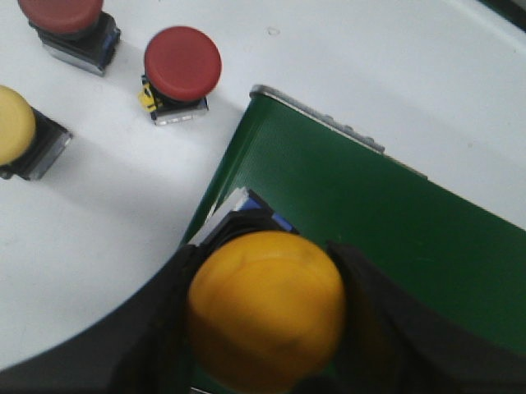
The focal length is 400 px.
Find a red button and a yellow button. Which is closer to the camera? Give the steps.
Red button: at (182, 57), depth ≈ 20.2 cm
Yellow button: at (17, 116), depth ≈ 18.2 cm
Comparison: 18.2 < 20.2
Closer to the camera: yellow button
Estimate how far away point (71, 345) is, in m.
0.069
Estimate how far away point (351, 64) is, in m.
0.304
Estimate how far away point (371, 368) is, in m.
0.087
